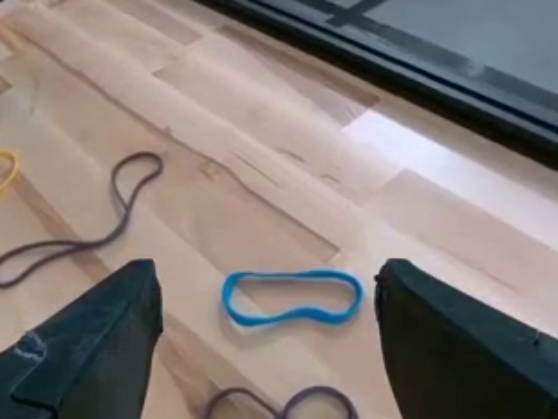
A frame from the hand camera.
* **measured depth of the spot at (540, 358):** 7.3 centimeters
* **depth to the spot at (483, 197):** 34.8 centimeters
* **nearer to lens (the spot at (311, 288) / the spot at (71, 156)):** the spot at (311, 288)
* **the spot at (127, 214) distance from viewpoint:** 36.0 centimeters
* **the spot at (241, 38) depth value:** 48.9 centimeters
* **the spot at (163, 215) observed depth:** 35.9 centimeters
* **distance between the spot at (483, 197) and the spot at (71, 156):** 27.2 centimeters
